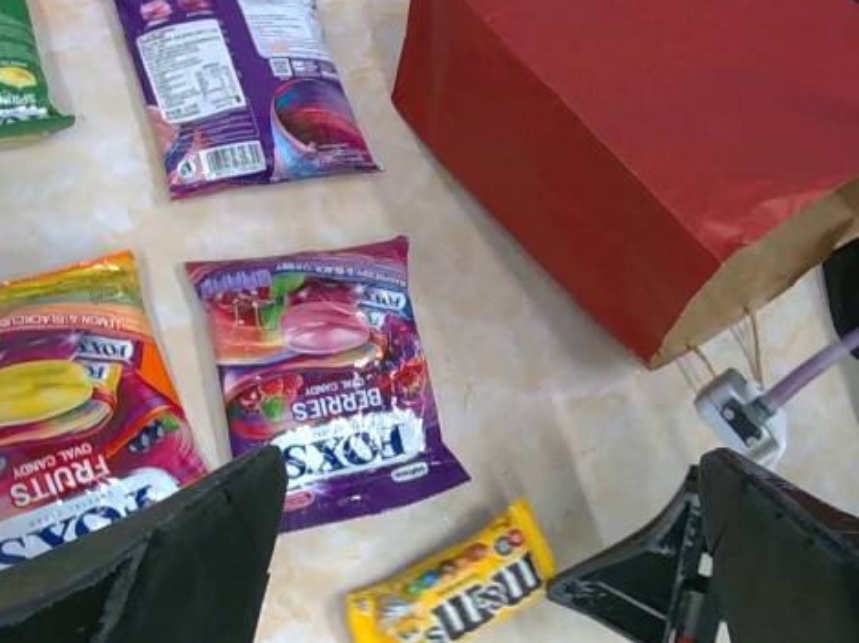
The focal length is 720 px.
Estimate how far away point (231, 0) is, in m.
0.445
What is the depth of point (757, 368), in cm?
60.2
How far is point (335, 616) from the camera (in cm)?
41.3
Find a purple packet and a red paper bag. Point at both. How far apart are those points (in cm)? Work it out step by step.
Purple packet: at (249, 108), depth ≈ 43.0 cm
Red paper bag: at (668, 108), depth ≈ 39.9 cm
Gap across the image ≈ 24.6 cm
Depth gap = 43.0 - 39.9 = 3.1 cm
Straight-line distance = sqrt(gap across the image^2 + depth gap^2) = sqrt(24.6^2 + 3.1^2) = 24.8 cm
